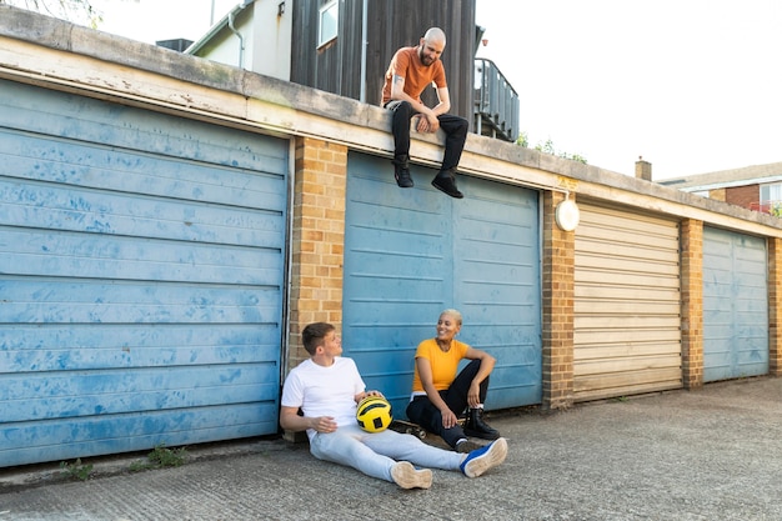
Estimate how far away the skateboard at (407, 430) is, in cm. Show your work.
Edge pixels: (390, 424), (426, 435)
Actual size: about 29.8 cm
Size in the image = sqrt((426 - 390)^2 + (435 - 424)^2) = 38 px
Focal length: about 650 px
Distance from the camera = focal length * actual size / size in the image = 650 * 29.8 / 38 = 509.7 cm
